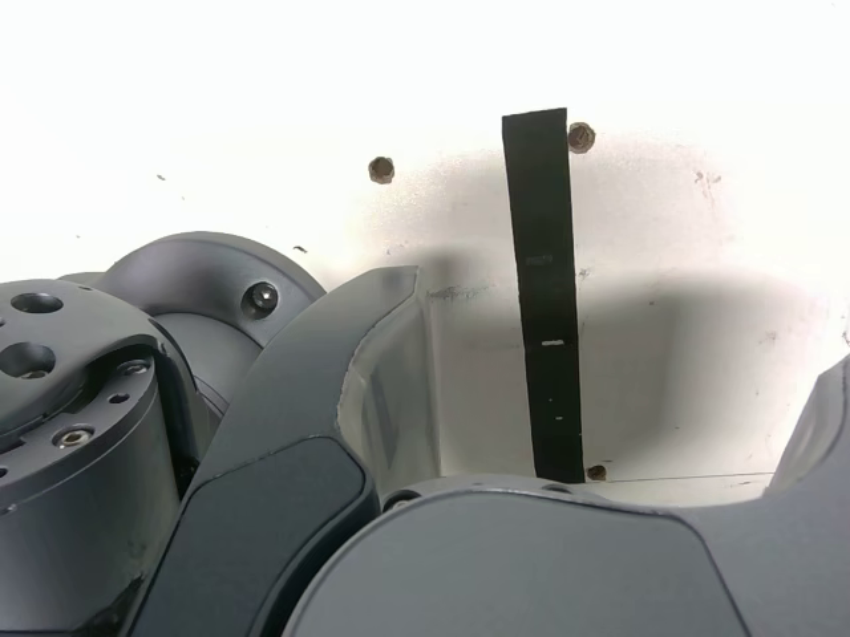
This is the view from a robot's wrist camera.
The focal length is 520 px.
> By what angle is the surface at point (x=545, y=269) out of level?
0 deg
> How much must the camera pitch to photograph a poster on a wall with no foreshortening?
65 deg
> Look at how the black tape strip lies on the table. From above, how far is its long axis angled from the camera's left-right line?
81 deg
